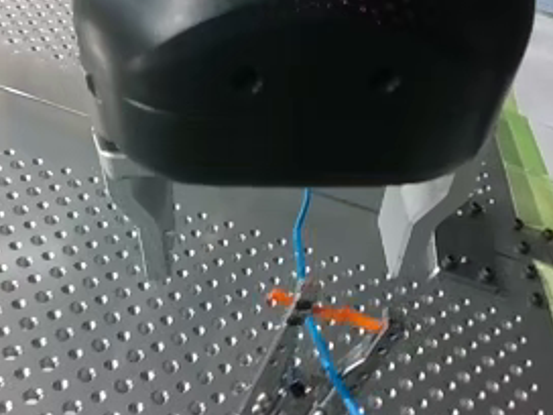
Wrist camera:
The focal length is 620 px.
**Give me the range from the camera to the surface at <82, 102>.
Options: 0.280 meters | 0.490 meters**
0.490 meters

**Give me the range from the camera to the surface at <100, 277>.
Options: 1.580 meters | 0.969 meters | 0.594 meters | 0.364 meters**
0.364 meters

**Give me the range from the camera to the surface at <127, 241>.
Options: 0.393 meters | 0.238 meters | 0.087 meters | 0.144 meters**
0.393 meters

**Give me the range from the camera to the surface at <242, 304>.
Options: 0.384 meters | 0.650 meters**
0.384 meters

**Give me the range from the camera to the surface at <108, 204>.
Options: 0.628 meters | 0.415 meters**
0.415 meters

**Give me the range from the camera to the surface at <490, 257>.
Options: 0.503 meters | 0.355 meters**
0.503 meters

